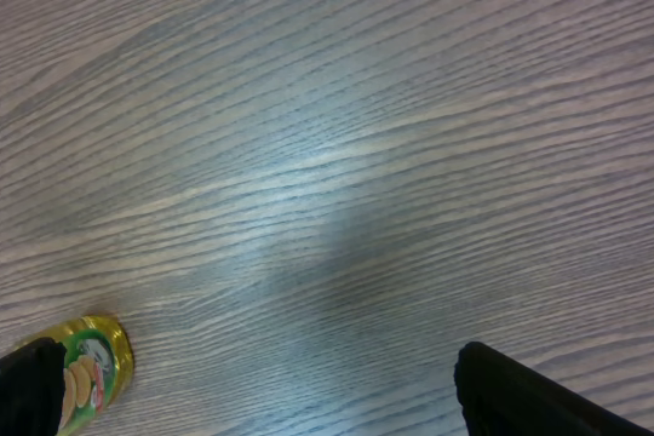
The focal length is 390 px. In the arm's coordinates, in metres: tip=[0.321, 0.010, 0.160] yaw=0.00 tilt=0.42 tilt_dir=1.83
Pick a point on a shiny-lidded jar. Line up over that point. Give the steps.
Shiny-lidded jar: at (98, 363)
Going straight down, the gripper lands at: (299, 263)
Error right in the picture ≈ -0.123 m
Error up in the picture ≈ -0.061 m
Picture right, in the arm's axes = (cos(yaw), sin(yaw)) = (cos(0.00), sin(0.00)) = (1.000, 0.000)
Picture up, in the arm's axes = (-sin(yaw), cos(yaw)) = (0.000, 1.000)
Move = error right * picture right + error up * picture up = -0.123 * (1.000, 0.000) + (-0.061) * (0.000, 1.000) = (-0.123, -0.061) m
Target = tip + move = (0.321, 0.010) + (-0.123, -0.061) = (0.198, -0.051) m
Distance to move = sqrt((-0.123)^2 + (-0.061)^2) = 0.137 m
Lined up to begin with (within 0.02 m)? 0.137 >= 0.02, so no
